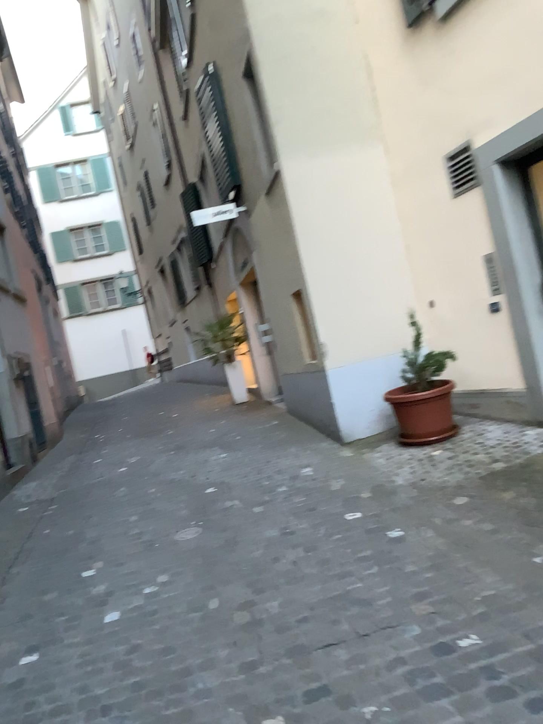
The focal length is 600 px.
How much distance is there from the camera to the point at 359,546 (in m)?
3.30

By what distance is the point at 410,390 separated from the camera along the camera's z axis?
496 cm

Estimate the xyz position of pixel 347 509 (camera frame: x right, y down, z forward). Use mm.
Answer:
(503, 1002, 3893)

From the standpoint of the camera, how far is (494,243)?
4594 millimetres

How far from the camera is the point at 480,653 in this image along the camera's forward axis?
7.18 ft

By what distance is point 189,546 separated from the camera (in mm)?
3797

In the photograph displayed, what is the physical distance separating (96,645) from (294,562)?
1064 mm

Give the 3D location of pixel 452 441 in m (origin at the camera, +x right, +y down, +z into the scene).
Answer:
(1.45, 0.69, 4.77)

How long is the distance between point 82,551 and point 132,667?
171cm

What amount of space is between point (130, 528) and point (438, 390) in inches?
103

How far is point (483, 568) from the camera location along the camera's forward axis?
2.78 meters

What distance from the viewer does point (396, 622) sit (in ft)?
8.14

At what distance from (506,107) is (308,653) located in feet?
12.7

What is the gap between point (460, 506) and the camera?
3551 millimetres

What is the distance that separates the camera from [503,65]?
434 centimetres

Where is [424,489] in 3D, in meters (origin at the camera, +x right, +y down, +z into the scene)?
(1.01, 0.89, 3.96)

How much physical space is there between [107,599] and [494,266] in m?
3.64
